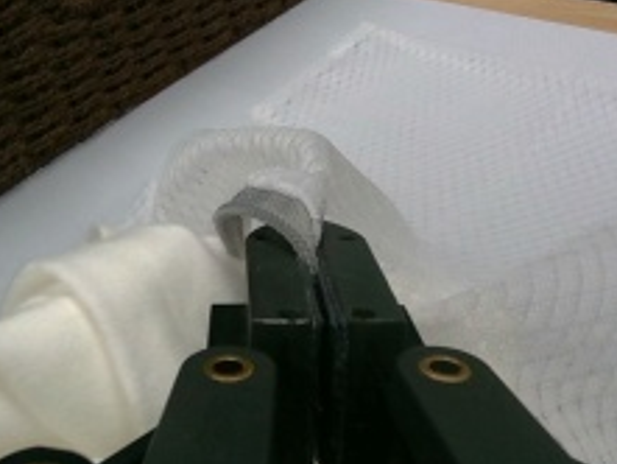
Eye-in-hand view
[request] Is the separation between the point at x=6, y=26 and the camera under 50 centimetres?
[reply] yes
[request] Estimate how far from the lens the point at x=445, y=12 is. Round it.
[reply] 41 centimetres
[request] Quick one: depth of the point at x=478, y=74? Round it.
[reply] 35 centimetres
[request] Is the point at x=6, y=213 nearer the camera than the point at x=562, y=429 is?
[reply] no
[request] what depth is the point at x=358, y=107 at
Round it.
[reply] 33 centimetres
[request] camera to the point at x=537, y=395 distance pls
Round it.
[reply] 19 centimetres
